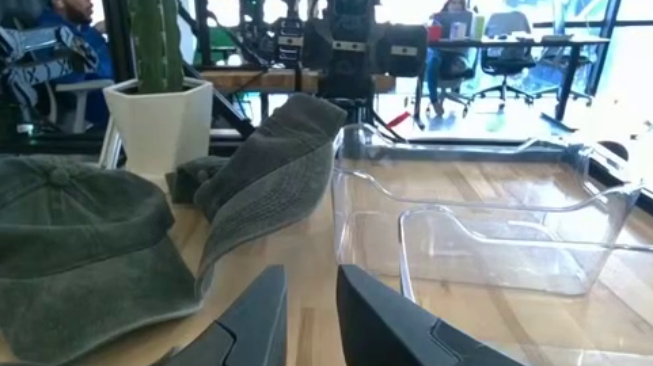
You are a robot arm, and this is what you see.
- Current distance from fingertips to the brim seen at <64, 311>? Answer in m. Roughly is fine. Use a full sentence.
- The brim seen at <64, 311> is located 0.30 meters from the end effector's fingertips.
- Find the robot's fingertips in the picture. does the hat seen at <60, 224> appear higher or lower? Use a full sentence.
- In the picture, the hat seen at <60, 224> appears higher than the robot's fingertips.
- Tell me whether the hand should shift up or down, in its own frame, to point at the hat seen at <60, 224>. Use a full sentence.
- In the end effector's frame, pointing straight at the hat seen at <60, 224> requires the gripper to move down.
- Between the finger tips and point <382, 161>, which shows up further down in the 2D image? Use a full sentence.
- The finger tips are further down in the 2D image.
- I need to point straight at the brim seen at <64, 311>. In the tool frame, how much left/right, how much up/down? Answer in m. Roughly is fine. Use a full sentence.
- Aligning the claw with the brim seen at <64, 311> in the gripper's own frame takes 0.18 meters to the left and 0.13 meters down.
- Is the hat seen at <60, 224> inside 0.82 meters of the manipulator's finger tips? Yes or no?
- Yes
